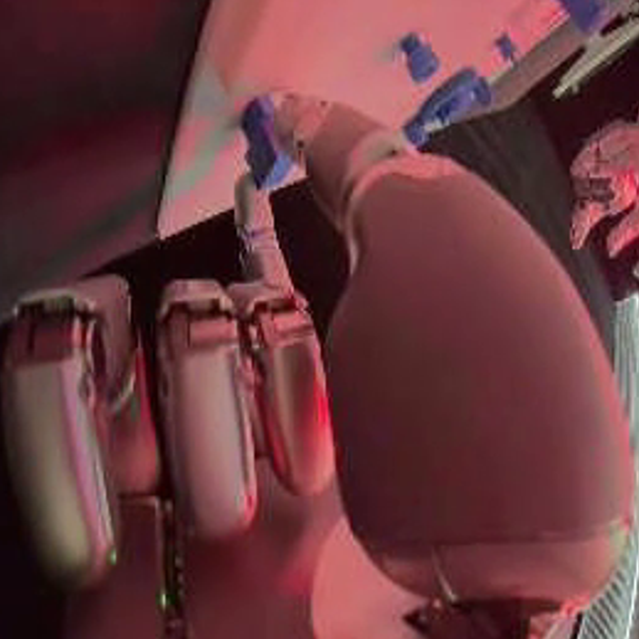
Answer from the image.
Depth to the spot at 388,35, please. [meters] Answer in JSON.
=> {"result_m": 0.109}
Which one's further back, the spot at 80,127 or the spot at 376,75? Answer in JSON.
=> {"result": "spot at 376,75"}
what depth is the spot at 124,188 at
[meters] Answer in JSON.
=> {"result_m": 0.130}
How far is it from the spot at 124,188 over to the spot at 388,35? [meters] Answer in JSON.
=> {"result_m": 0.126}
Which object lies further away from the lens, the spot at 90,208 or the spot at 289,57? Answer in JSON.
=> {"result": "spot at 90,208"}
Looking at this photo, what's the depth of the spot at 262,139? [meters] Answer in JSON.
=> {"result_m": 0.119}
